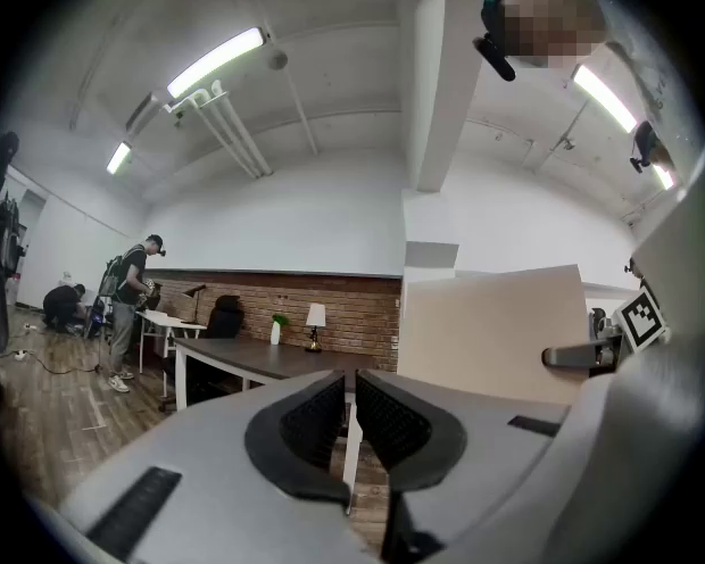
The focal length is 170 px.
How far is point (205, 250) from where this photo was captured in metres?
1.846

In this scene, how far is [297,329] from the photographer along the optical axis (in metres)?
1.558

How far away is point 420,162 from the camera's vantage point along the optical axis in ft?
3.816

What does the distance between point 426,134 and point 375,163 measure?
3.440ft

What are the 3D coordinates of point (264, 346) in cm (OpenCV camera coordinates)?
(-71.6, 52.4, 125.9)

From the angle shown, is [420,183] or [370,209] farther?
[370,209]

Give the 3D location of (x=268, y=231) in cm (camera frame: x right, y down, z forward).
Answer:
(-92.5, -56.2, 175.0)

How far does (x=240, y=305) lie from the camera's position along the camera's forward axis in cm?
171.5

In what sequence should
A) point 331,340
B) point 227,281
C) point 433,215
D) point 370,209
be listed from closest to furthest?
point 433,215, point 331,340, point 370,209, point 227,281

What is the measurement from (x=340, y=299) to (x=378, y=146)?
2.041 metres

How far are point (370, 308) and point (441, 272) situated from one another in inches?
27.20

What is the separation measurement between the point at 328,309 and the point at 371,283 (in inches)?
18.50

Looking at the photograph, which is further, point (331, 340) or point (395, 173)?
point (395, 173)

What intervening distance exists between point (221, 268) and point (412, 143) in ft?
8.092

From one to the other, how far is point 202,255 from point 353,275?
2.023 m

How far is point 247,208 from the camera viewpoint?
1914 mm

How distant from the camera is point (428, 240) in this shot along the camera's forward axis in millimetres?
1244

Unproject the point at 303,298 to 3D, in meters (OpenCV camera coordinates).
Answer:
(-0.483, 0.162, 1.635)

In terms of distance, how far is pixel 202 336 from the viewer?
1507mm

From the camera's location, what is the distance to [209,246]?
1851 millimetres

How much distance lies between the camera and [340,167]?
1.876 meters

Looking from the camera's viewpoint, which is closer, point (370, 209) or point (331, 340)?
point (331, 340)

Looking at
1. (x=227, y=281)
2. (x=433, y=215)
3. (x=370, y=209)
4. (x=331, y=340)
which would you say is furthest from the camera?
(x=227, y=281)
